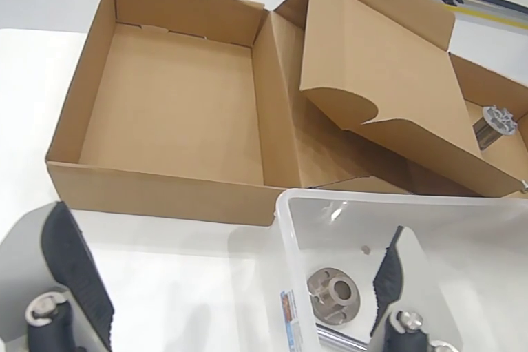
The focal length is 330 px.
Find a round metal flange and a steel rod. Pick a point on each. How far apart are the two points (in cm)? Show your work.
Round metal flange: at (332, 293), depth ~ 31.7 cm
Steel rod: at (343, 338), depth ~ 30.8 cm
Offset in the image plane ~ 4.1 cm
Depth offset = 31.7 - 30.8 = 0.9 cm
Total distance = sqrt(offset in the image plane**2 + depth offset**2) = sqrt(4.1**2 + 0.9**2) = 4.2 cm
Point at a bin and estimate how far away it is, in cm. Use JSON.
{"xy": [469, 204], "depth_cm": 31.5}
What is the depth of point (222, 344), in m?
0.293
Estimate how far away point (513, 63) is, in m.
2.024
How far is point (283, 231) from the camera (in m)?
0.248
